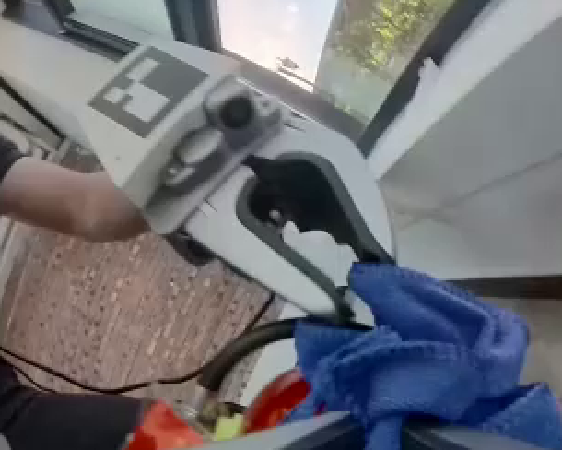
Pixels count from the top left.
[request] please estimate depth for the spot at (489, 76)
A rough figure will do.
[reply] Depth: 16 cm.
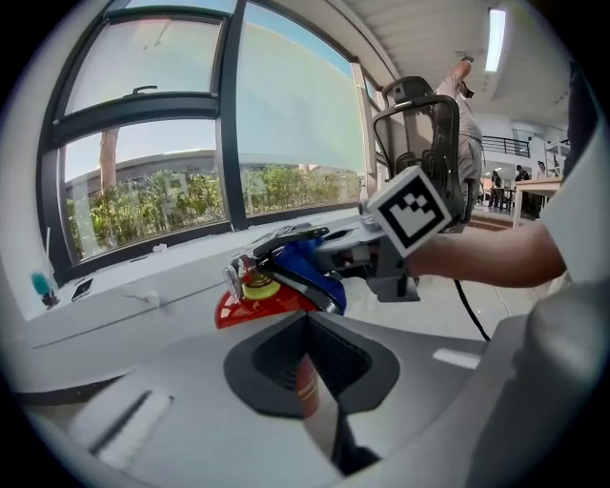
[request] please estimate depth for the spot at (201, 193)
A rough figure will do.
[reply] Depth: 61 cm.
